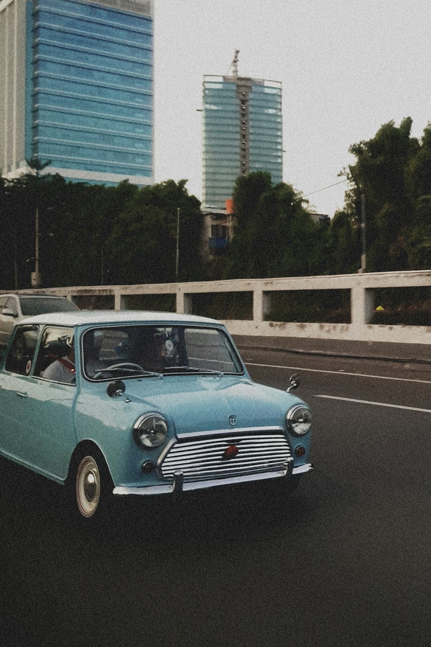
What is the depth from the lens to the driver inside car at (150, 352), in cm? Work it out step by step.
Opposite edges: (150, 326), (148, 370)
True span across the line of sight ≈ 32.5 cm
Apparent span = √((150 - 148)² + (370 - 326)²) = 44 px
Focal length ≈ 790 px
Depth = focal length × true span / apparent span = 790 × 32.5 / 44 = 583.5 cm
